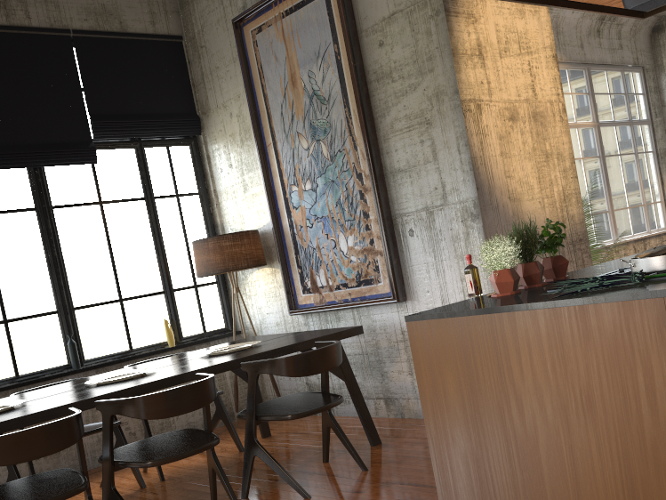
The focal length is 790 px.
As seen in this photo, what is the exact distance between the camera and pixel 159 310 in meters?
8.61

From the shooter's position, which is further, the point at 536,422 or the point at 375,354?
the point at 375,354

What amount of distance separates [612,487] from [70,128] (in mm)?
6875

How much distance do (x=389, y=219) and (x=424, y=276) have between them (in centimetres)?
61

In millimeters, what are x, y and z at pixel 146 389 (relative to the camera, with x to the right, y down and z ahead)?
(-1245, 930, 5244)

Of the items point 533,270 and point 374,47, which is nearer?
point 533,270

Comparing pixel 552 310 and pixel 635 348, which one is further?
pixel 552 310

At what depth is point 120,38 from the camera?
8712 mm

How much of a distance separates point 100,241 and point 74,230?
0.97 feet

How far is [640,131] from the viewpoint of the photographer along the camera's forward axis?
1596 cm

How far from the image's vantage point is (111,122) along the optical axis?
27.7ft

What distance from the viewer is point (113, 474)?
192 inches

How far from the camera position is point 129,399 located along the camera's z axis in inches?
185

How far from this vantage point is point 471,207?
6420 millimetres

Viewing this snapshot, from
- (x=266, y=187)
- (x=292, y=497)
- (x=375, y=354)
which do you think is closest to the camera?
(x=292, y=497)

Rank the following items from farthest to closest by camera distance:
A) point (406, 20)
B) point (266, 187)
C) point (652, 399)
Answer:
1. point (266, 187)
2. point (406, 20)
3. point (652, 399)

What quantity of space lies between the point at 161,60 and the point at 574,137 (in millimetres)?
8267

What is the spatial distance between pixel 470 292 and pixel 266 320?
17.1 ft

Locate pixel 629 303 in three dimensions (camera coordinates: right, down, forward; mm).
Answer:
(1007, 182, 2637)

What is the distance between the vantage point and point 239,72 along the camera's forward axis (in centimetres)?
854

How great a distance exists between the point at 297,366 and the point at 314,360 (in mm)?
137

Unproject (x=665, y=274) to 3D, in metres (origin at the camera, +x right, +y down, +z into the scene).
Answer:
(1.25, 0.09, 2.92)

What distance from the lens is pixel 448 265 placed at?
6681mm
